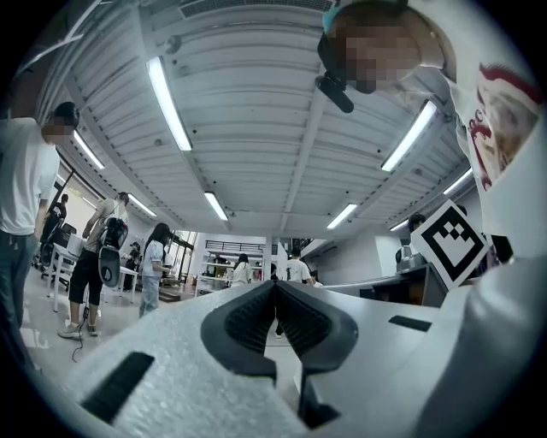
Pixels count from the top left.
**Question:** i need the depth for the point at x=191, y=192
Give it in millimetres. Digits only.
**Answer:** 2997

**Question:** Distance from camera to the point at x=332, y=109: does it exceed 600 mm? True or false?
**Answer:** True.

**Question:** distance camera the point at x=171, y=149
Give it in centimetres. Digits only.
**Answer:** 183.8

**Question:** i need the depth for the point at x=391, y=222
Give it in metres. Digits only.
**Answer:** 4.036

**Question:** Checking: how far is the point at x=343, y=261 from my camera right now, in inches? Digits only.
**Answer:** 211.8

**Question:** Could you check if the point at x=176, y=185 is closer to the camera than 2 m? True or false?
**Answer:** False.

